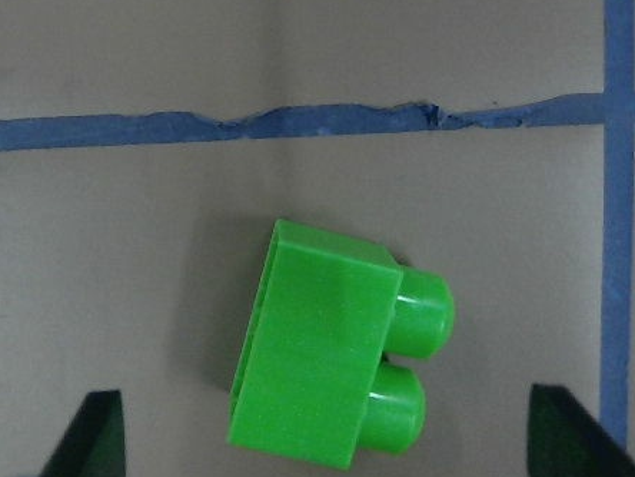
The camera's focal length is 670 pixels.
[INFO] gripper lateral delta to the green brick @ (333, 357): 0.5cm right
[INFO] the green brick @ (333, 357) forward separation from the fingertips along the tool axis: 3.0cm
